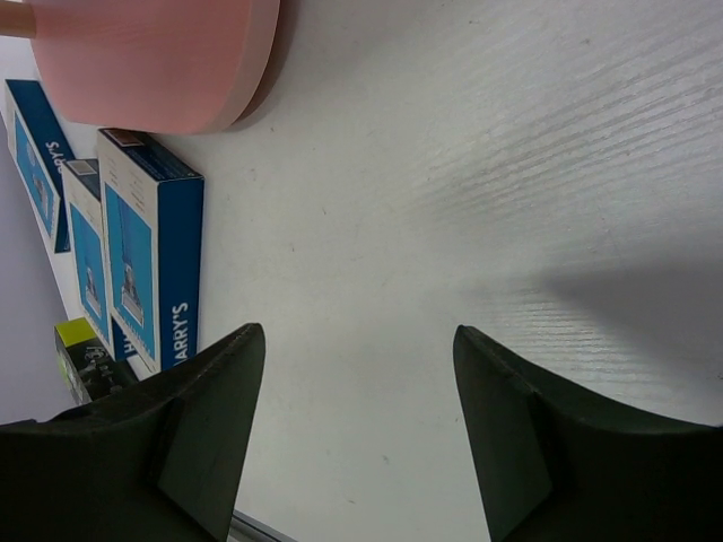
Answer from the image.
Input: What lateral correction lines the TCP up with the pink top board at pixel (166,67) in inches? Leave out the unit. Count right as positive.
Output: -4.4
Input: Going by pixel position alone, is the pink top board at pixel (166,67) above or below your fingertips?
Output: above
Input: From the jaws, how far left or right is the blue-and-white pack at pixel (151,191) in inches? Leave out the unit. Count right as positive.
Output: -5.5
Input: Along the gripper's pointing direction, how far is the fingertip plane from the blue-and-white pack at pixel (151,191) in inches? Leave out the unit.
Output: 6.1
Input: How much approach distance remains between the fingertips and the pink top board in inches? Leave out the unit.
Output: 7.0
